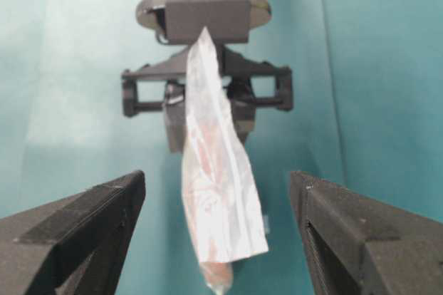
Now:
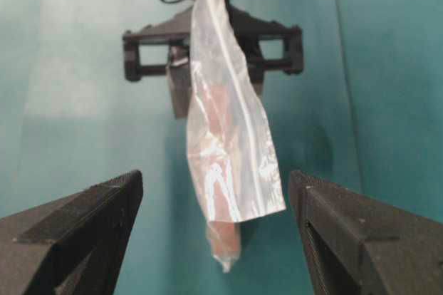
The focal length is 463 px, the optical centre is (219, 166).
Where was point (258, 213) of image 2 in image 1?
[245, 252]
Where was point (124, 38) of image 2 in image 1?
[123, 76]
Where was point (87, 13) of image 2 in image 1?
[88, 44]
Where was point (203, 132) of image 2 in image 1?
[196, 172]
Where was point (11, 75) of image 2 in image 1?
[13, 103]
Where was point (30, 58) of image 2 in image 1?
[33, 87]
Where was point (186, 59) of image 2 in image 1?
[182, 97]
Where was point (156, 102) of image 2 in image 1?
[152, 133]
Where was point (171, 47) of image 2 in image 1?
[167, 85]
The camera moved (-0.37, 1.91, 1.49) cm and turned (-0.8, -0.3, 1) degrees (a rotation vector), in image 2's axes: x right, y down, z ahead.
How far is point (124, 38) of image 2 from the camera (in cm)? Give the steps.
In image 1: (123, 76)
Lens distortion: small
Corrected for the turn = (123, 76) rotated by (0.8, 0.3, -1) degrees = (124, 71)
Shift in y = 71 - 38 = 33 px
Pixels from centre = 71 - 166 = -95 px
Depth = (focal length * move down - pixels from centre * move ahead) / shift = (463 * 1.91 - (-95) * 1.49) / 33 = (884.33 - (-141.55)) / 33 = 1025.88 / 33 = 31.1 cm
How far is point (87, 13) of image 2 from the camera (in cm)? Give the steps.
In image 1: (88, 44)
Lens distortion: small
Corrected for the turn = (88, 44) rotated by (0.8, 0.3, -1) degrees = (88, 40)
Shift in y = 40 - 13 = 27 px
Pixels from centre = 40 - 166 = -126 px
Depth = (focal length * move down - pixels from centre * move ahead) / shift = (463 * 1.91 - (-126) * 1.49) / 27 = (884.33 - (-187.74)) / 27 = 1072.07 / 27 = 39.7 cm
